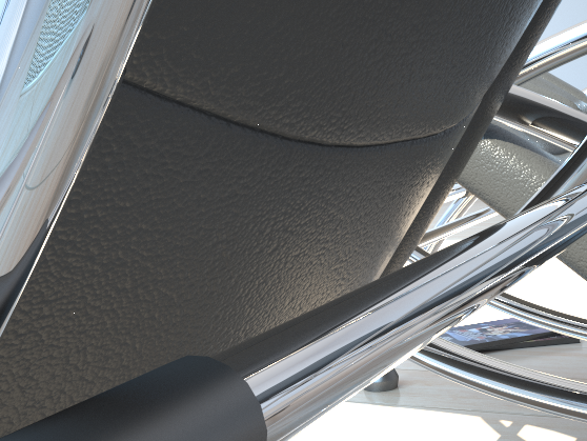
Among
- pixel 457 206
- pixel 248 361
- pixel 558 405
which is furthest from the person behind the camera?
pixel 457 206

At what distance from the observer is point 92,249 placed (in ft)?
1.04

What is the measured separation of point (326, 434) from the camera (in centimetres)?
172

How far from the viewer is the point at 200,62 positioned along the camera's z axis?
0.30 metres

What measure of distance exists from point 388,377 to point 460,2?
1622mm

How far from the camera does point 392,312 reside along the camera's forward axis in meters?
0.27

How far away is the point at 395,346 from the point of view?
0.27 m

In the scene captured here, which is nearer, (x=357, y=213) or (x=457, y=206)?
(x=357, y=213)

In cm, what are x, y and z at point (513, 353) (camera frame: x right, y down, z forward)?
(50, 30, 218)

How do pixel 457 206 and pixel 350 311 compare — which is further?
pixel 457 206

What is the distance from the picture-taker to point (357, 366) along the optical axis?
0.24 meters

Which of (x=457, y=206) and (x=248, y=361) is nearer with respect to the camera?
(x=248, y=361)

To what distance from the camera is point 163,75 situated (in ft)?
0.97

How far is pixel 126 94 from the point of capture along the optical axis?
29cm

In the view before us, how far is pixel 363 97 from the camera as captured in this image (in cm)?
38

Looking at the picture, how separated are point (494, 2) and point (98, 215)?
0.22 metres

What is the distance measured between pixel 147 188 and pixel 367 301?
0.31 ft

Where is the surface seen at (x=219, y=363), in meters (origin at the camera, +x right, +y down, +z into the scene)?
(-0.02, 0.03, 0.20)

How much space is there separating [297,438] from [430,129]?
131 cm

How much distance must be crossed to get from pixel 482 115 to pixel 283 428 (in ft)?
1.77

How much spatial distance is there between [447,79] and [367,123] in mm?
68

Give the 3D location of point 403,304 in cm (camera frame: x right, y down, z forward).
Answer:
(3, 2, 28)

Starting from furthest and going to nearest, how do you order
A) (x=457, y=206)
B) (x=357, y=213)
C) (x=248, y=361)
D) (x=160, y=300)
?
(x=457, y=206) > (x=357, y=213) > (x=160, y=300) > (x=248, y=361)
